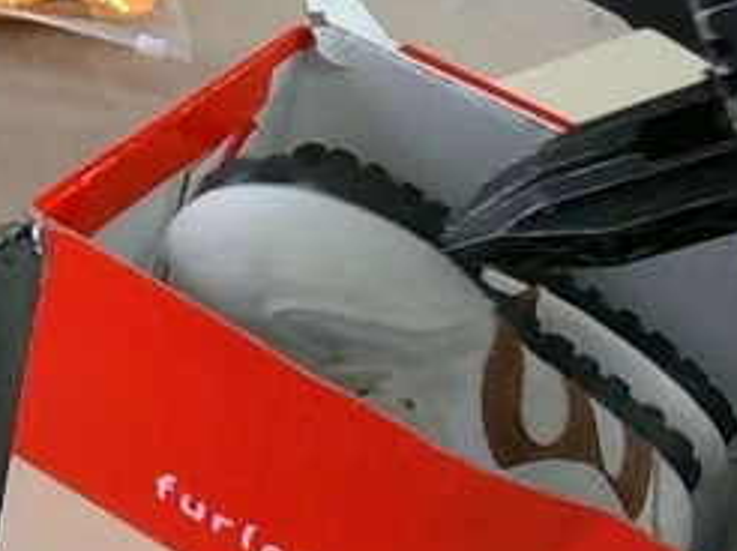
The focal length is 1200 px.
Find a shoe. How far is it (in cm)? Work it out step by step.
Position in the image: (340, 288)
Edge pixels: (186, 206), (699, 480)
Size in pixels = sqrt((699 - 186)**2 + (480 - 206)**2) = 582 px
True size ~ 14.1 cm
Distance from the camera = focal length * true size / size in pixels = 1200 * 14.1 / 582 = 29.1 cm
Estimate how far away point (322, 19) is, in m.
0.35
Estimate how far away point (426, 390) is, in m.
0.28
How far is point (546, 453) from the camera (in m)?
0.27
